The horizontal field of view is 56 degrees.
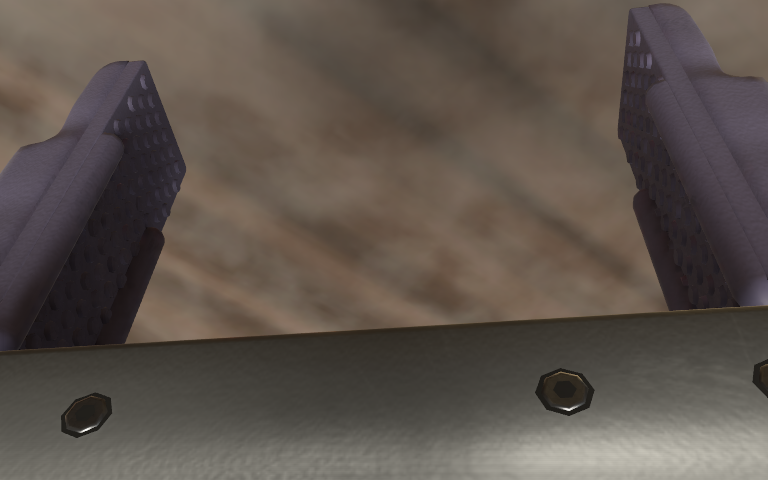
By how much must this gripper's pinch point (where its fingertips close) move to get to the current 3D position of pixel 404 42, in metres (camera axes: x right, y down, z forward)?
(0.007, -0.047, 0.130)

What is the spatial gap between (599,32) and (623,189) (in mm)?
79

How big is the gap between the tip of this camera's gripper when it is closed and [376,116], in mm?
154

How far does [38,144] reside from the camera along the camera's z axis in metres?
0.125

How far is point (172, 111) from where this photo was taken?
0.303m

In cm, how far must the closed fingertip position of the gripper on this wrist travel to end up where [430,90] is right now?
14.8

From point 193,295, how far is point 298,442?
0.329 metres

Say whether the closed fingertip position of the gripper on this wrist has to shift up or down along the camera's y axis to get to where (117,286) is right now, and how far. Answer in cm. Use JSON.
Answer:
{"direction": "down", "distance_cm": 3.8}

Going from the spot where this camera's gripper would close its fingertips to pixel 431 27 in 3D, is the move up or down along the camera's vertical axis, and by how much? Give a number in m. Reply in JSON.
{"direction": "up", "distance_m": 0.051}

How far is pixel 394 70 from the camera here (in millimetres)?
289

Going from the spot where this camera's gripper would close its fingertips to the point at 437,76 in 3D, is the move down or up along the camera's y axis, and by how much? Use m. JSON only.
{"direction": "up", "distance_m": 0.036}

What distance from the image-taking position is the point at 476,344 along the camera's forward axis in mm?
67

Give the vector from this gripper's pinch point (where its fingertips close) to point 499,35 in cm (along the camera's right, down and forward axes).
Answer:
(4.4, -4.9, 12.7)

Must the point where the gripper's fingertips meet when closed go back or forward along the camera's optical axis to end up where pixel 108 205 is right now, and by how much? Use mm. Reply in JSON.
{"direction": "back", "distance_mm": 24}

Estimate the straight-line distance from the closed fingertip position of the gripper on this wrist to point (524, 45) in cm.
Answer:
14.8

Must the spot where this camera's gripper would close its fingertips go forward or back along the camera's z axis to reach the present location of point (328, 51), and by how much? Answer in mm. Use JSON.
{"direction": "forward", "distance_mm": 133}

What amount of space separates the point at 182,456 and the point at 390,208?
0.907 feet

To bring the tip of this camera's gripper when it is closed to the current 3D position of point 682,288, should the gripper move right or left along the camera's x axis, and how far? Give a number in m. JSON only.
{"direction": "right", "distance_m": 0.046}

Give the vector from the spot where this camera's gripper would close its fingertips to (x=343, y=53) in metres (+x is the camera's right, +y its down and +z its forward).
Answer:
(-0.017, -0.043, 0.134)

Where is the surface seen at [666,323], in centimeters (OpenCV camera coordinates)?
(2.6, 0.8, 6.6)
